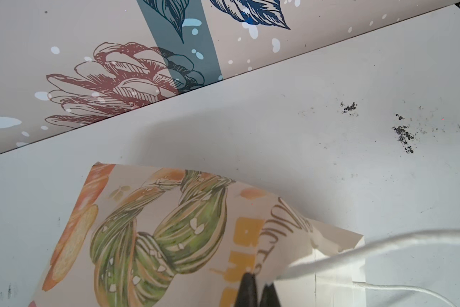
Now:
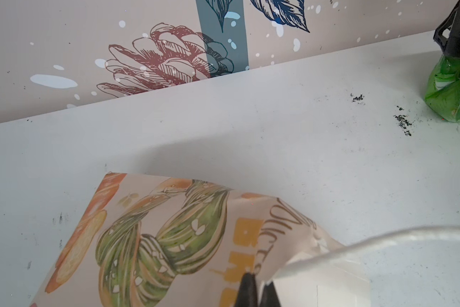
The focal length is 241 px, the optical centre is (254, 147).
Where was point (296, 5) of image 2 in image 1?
[269, 1]
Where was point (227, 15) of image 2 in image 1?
[185, 23]
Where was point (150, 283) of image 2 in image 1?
moved
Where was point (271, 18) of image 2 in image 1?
[241, 19]
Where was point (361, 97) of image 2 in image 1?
[353, 106]
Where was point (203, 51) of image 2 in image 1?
[164, 67]
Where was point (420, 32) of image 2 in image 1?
[425, 13]
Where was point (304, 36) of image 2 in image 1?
[284, 34]
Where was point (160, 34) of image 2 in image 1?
[107, 55]
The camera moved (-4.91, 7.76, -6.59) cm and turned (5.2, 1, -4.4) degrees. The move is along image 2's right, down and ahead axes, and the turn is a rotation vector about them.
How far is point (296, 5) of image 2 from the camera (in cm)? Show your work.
Same point in image 1: (269, 1)
Lens distortion: small, but non-square pixels can throw off triangulation
Depth by eye ~ 47.1 cm
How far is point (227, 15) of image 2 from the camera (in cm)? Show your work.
Same point in image 1: (185, 23)
Lens distortion: small, but non-square pixels can throw off triangulation
Depth by eye ~ 44.6 cm
